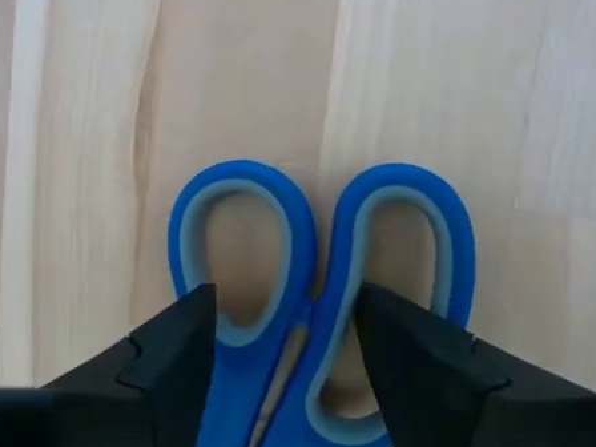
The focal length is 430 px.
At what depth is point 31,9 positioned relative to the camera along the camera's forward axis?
11.3cm

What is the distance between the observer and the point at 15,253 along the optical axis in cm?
11.7

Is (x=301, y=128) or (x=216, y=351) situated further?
(x=301, y=128)

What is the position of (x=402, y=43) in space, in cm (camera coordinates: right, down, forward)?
(2.3, -4.1, 10.1)

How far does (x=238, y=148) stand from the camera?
0.107 m

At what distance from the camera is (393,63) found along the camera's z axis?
0.332ft

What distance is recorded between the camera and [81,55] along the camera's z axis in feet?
0.363

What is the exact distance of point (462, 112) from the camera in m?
0.101

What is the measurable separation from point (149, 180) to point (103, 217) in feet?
0.057

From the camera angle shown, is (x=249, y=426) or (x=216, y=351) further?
(x=249, y=426)

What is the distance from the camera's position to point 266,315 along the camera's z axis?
10.1cm

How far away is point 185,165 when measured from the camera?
109 mm

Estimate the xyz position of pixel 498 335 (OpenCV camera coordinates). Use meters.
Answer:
(0.046, 0.026, 0.104)

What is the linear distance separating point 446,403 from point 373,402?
45 mm

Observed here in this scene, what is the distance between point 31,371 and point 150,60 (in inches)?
3.79

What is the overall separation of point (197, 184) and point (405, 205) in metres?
0.049

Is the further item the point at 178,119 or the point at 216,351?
the point at 178,119
